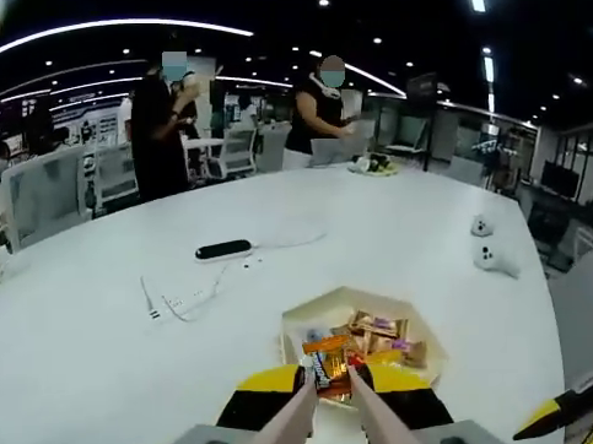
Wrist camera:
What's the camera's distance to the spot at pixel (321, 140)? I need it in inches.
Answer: 61.3
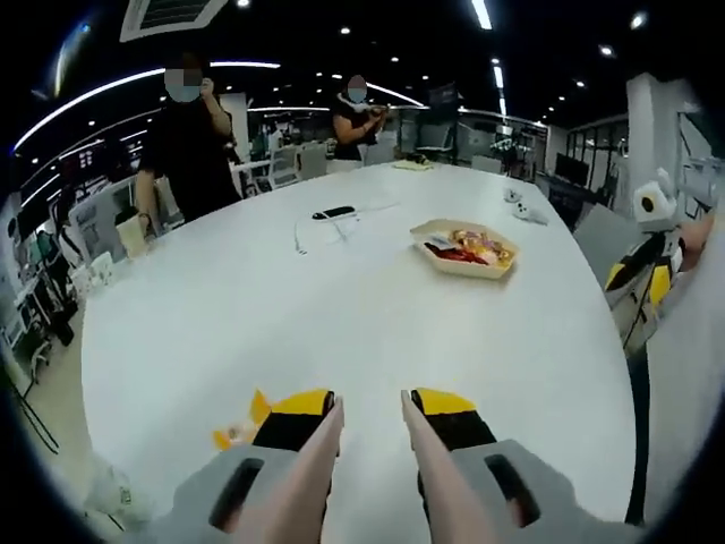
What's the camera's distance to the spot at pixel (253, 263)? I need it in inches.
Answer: 16.0
